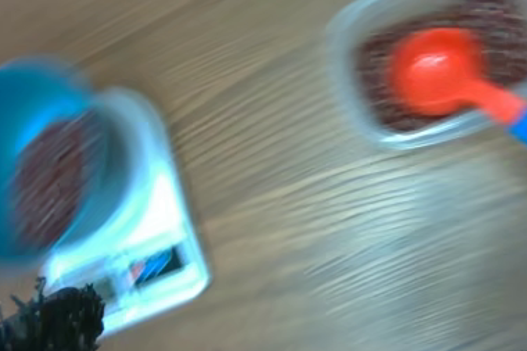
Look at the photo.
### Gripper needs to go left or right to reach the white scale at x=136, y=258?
Left!

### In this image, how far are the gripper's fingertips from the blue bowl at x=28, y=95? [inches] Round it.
17 inches.

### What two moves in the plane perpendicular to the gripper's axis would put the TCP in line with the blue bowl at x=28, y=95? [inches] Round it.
Go 11 inches left and 2 inches down.

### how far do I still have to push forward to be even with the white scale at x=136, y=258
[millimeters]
It's 258 millimeters.

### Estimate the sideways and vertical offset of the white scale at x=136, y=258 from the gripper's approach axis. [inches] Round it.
Move 7 inches left and 8 inches down.

